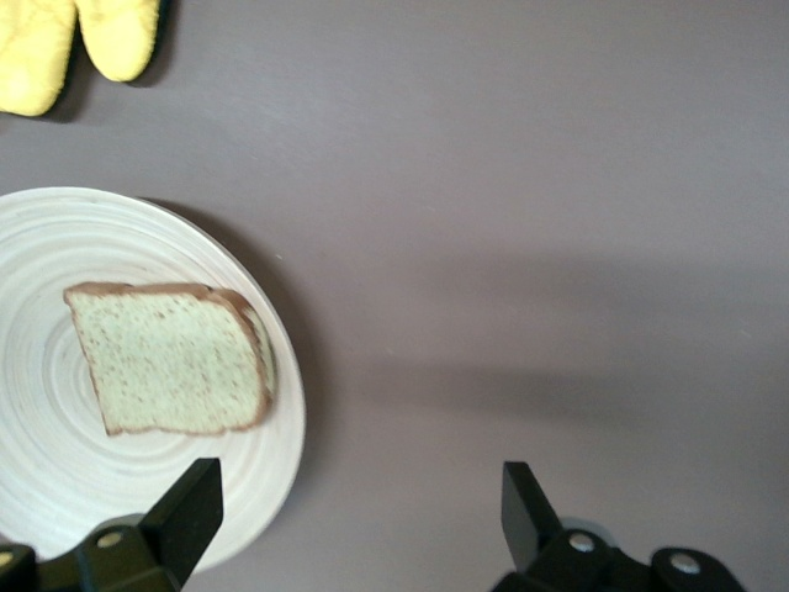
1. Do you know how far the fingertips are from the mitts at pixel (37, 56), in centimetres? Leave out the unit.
33.8
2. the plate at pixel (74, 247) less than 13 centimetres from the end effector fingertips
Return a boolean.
false
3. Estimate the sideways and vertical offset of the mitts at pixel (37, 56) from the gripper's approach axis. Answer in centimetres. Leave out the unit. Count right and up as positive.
[-21.9, 19.7]
